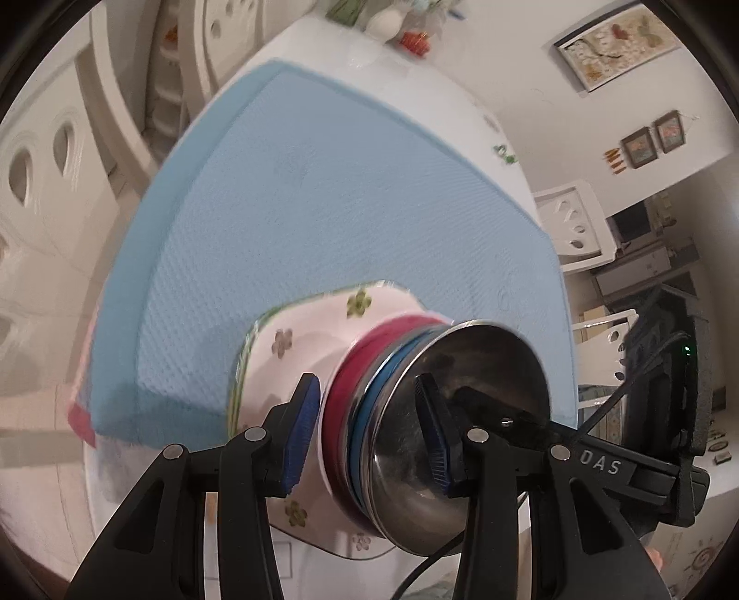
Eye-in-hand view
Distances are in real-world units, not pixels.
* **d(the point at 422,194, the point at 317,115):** 6.7 inches
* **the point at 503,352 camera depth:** 5.7 inches
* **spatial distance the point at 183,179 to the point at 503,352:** 10.6 inches
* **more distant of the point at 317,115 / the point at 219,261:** The point at 317,115
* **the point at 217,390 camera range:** 6.5 inches
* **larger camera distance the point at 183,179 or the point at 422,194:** The point at 422,194
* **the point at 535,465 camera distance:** 2.6 inches
